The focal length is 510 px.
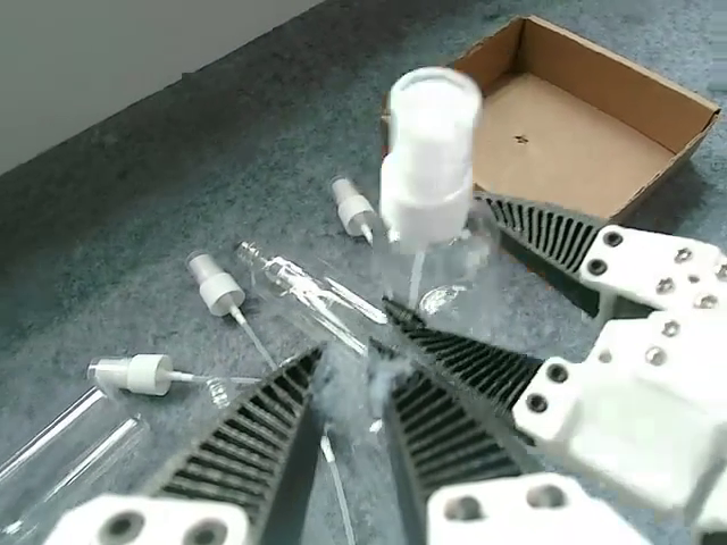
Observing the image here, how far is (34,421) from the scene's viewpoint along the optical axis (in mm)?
297

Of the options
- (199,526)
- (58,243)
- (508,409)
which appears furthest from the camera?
(58,243)

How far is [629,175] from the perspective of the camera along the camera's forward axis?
1.146 feet

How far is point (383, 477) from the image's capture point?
26.5 centimetres

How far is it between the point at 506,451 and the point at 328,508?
19.5cm

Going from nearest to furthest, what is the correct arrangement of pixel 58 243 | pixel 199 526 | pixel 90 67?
pixel 199 526
pixel 58 243
pixel 90 67

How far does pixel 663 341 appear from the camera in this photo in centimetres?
12.7

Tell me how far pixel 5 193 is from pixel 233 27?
0.756ft

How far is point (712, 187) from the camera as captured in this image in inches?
13.43

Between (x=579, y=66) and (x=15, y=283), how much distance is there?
42.8 cm

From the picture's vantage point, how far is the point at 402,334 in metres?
0.169

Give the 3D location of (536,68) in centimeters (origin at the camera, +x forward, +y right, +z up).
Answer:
(40.7, 13.7, 16.1)

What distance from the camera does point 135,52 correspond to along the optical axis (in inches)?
16.30

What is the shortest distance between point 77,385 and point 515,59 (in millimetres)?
393

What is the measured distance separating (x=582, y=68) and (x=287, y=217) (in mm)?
242

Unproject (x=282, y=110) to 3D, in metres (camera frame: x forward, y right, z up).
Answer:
(0.418, -0.066, 0.131)

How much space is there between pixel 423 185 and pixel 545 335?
0.677 ft

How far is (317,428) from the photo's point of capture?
11.3 cm

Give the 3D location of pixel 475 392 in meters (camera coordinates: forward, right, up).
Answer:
(0.149, 0.032, -0.035)

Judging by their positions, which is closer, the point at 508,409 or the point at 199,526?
the point at 199,526

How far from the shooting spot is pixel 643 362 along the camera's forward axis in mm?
127

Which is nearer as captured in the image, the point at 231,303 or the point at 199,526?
the point at 199,526
